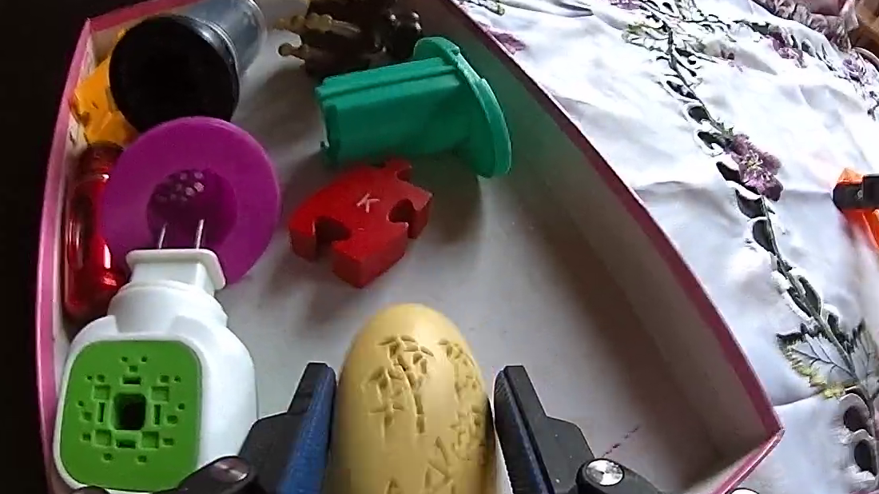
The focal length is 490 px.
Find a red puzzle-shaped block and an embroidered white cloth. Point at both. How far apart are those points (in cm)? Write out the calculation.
Red puzzle-shaped block: pixel (367, 213), depth ≈ 15.7 cm
Embroidered white cloth: pixel (727, 112), depth ≈ 27.7 cm
Gap across the image ≈ 24.5 cm
Depth gap = 27.7 − 15.7 = 12.0 cm
Distance = √(gap across the image² + depth gap²) = √(24.5² + 12.0²) = 27.3 cm
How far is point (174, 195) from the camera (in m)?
0.134
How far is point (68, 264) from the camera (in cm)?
12.8
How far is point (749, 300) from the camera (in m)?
0.180
